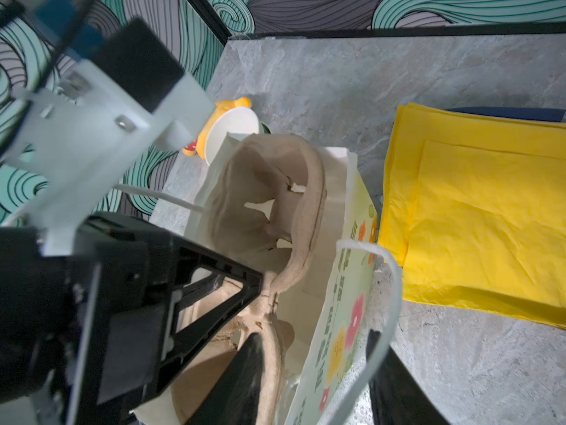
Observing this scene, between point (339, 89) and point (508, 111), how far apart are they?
0.982 feet

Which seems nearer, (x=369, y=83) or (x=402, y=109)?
(x=402, y=109)

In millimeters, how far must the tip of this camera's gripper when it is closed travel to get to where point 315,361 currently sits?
89

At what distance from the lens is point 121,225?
0.106 meters

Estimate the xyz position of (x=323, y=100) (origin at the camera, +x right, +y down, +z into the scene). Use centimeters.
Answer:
(8.8, -22.2, 49.7)

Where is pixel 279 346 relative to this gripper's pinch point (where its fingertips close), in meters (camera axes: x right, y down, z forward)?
(-0.013, 0.028, 0.057)

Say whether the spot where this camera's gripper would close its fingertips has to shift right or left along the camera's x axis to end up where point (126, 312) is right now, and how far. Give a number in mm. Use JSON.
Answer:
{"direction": "left", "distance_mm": 61}

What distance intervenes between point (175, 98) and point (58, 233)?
0.067 meters

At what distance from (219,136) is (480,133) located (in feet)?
1.139

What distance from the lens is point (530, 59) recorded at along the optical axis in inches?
12.79

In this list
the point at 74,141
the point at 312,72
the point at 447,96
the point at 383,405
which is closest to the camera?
the point at 383,405

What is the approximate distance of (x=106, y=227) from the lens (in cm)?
9.8

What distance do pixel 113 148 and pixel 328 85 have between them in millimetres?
484

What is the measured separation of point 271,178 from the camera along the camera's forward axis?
8.51 inches

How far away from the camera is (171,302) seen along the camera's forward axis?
0.107 metres

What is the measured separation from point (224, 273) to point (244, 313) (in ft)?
0.166

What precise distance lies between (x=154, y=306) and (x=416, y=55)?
0.539 meters

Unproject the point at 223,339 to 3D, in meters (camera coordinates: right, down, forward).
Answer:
(-0.049, 0.103, 0.216)

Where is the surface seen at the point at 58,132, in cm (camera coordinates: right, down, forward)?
(-8.4, -2.8, 10.2)

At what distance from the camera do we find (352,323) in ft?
0.914

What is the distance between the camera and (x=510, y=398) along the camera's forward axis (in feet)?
0.848

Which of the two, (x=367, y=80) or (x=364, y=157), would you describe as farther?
(x=367, y=80)

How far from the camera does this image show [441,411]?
0.950 feet

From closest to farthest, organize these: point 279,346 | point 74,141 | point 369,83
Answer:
point 74,141 < point 279,346 < point 369,83

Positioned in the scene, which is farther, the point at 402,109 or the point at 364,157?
the point at 364,157

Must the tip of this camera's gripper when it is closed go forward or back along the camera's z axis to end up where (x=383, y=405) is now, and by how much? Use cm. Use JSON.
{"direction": "back", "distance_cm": 2.0}

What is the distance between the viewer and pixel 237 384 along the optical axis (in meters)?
0.077
